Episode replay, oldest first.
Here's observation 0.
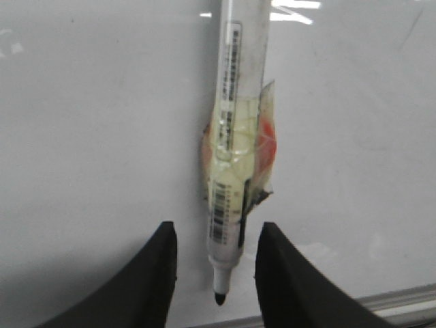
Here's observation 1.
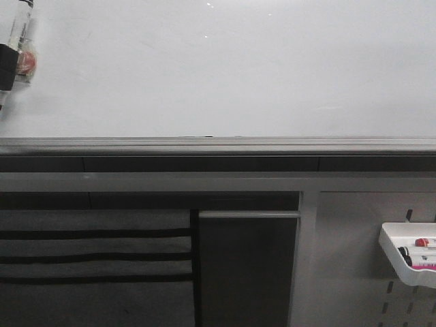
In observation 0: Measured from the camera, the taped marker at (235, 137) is 11.3 cm away.
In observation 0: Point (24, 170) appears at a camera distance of 13.4 cm.
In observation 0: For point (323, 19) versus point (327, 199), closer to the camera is point (323, 19).
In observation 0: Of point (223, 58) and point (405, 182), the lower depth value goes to point (223, 58).
